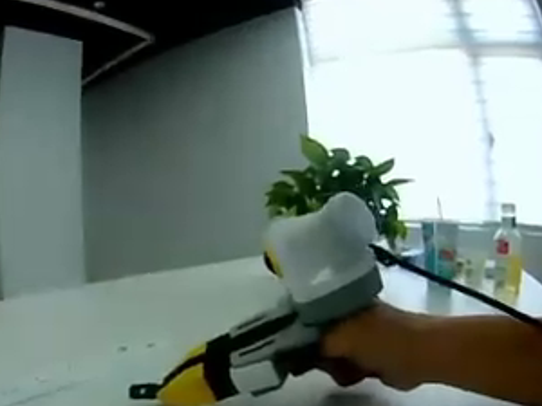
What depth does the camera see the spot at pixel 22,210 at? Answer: 211 cm
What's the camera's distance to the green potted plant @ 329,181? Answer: 94 cm
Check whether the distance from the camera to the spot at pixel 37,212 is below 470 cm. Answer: Yes
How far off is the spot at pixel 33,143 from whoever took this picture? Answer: 220 cm
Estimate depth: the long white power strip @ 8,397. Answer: 26 cm
